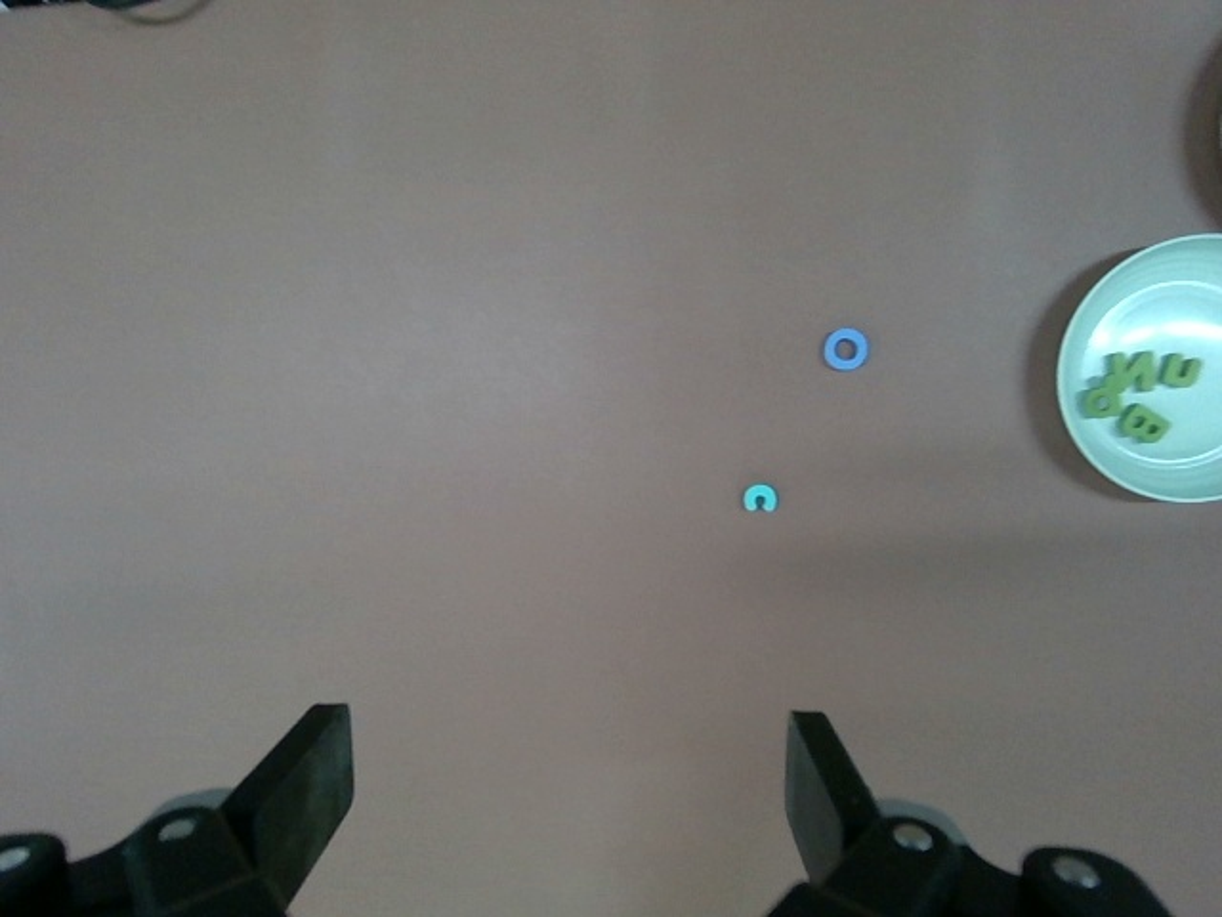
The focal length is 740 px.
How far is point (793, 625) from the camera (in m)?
0.619
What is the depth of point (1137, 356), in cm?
56.7
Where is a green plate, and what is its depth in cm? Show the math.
Location: (1138, 409)
Opposite edges: (1139, 253), (1139, 493)
Size in pixels = 493 - 253 = 240 px
True size ≈ 18.2 cm
Depth = focal length × true size / size in pixels = 740 × 18.2 / 240 = 56.1 cm
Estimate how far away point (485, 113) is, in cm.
60.1
